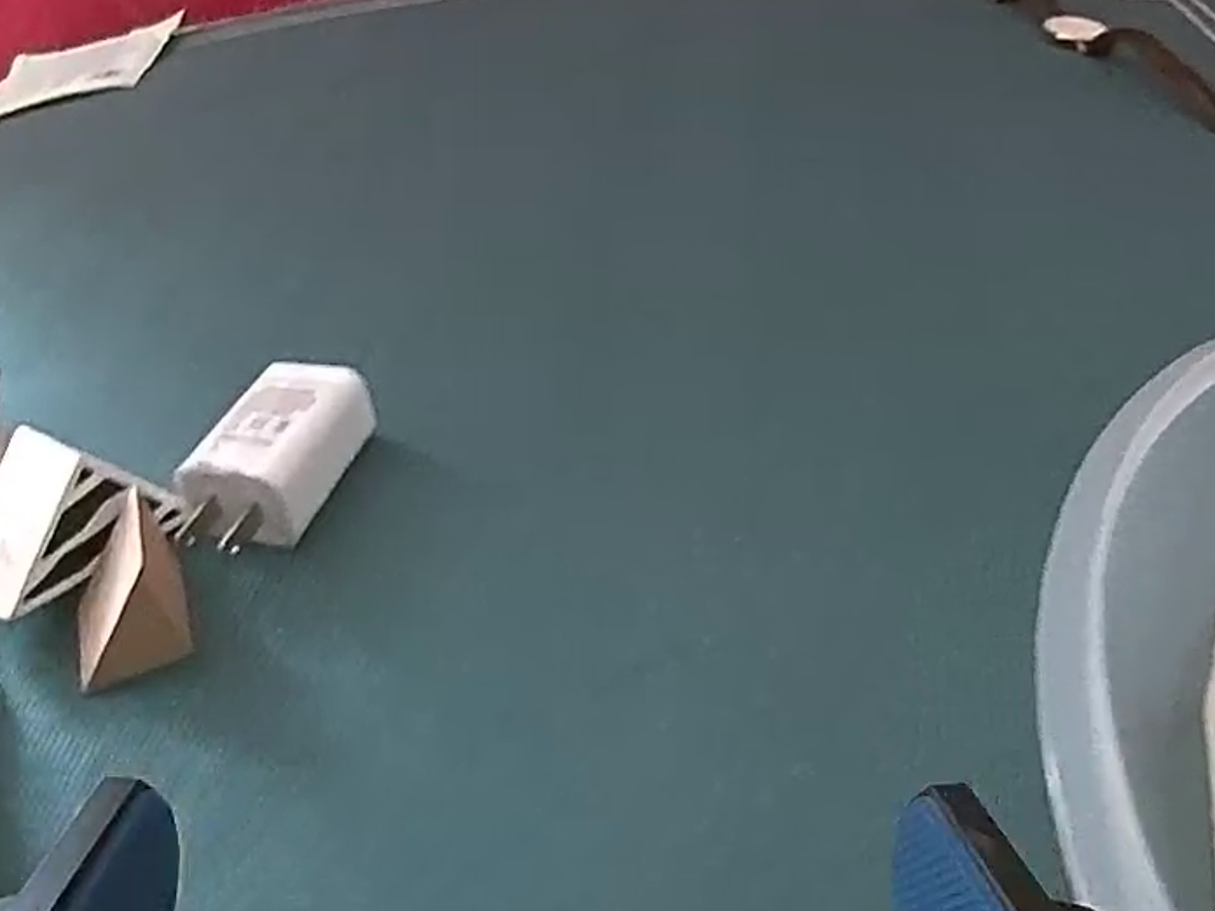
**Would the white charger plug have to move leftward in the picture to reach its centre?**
No

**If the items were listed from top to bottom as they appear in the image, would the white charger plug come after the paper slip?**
Yes

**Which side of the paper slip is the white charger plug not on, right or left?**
Left

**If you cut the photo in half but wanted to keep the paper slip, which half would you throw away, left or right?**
Right

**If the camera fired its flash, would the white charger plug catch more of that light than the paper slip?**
Yes

